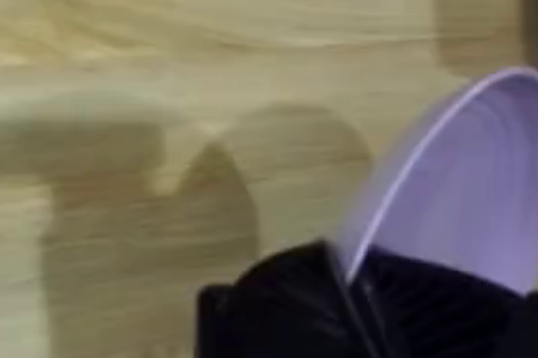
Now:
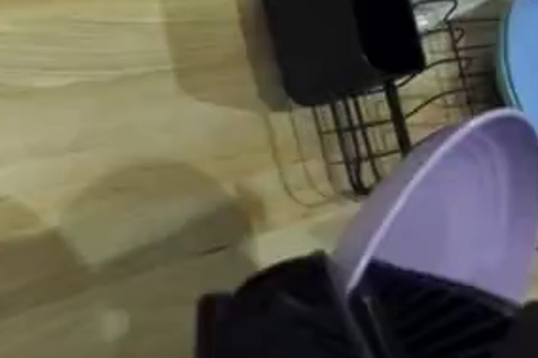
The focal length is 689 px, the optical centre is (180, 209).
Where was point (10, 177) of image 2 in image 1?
[253, 131]
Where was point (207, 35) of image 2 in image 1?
[479, 5]
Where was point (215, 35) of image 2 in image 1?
[487, 5]
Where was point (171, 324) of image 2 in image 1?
hidden
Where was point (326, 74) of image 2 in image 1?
out of view
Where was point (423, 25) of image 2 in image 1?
out of view
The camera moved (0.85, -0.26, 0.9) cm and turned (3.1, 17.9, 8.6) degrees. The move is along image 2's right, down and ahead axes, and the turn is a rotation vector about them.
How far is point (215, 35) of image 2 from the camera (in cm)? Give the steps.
In image 1: (487, 5)
Lens distortion: small
With the camera's turn undone = (487, 5) rotated by (-3.1, -17.9, -8.6) degrees = (225, 34)
Parallax in x = 225 − 215 = 10 px
Pixels from centre = 225 − 180 = 45 px
Depth = (focal length × move right − pixels from centre × move ahead) ÷ parallax = (689 × 0.85 − 45 × 0.9) ÷ 10 = (585.65 − 40.5) ÷ 10 = 545.15 ÷ 10 = 54.5 cm
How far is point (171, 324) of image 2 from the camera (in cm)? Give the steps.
In image 1: hidden, so can't triangulate
Depth by eye ≈ 48.5 cm
